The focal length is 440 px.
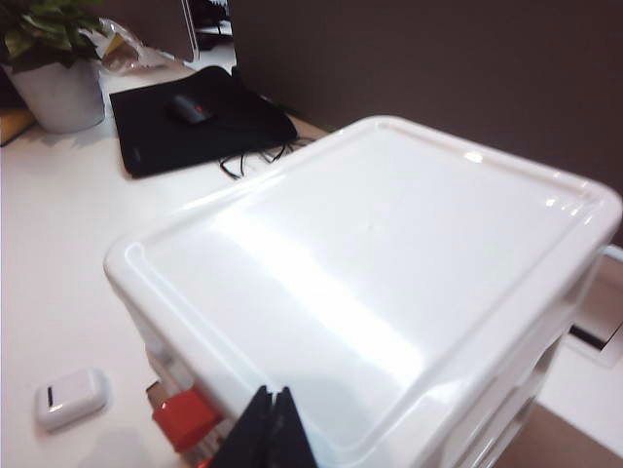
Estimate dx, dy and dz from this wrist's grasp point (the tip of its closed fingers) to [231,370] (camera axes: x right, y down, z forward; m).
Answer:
(-0.015, 0.001, 0.026)

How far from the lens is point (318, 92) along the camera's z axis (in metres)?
0.768

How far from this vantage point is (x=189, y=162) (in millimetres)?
726

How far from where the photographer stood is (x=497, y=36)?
48.2 cm

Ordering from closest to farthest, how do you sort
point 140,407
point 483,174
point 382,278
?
1. point 382,278
2. point 483,174
3. point 140,407

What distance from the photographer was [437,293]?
143mm

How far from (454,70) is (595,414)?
1.299 ft

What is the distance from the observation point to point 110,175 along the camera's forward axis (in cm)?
72.2

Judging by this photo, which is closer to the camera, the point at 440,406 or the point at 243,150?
the point at 440,406

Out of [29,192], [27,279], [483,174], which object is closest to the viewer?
[483,174]

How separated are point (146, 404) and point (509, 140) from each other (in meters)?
0.481

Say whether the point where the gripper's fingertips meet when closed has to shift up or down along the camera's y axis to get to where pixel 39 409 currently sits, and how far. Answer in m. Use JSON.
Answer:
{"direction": "down", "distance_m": 0.111}

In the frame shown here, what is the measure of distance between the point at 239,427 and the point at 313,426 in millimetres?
32

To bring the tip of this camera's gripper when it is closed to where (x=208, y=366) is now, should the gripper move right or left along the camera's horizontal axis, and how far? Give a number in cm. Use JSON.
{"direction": "left", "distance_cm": 2.1}

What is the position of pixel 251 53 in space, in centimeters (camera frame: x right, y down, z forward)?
(-12.9, -35.3, 87.6)

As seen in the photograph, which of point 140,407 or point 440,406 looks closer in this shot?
point 440,406

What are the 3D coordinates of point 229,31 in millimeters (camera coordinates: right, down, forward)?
(-264, -603, 1337)

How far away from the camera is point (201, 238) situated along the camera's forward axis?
0.167 m

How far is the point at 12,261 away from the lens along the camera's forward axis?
0.560 m

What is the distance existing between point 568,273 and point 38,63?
85.0 centimetres

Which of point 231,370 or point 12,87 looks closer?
point 231,370

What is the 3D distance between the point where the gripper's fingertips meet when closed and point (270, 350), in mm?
33

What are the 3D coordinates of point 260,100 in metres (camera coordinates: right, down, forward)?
(-0.115, -0.266, 0.896)

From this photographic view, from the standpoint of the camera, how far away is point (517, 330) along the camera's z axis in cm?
13.0

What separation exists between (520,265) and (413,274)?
36 millimetres

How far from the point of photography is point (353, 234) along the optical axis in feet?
0.550

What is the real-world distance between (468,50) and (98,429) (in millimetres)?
541
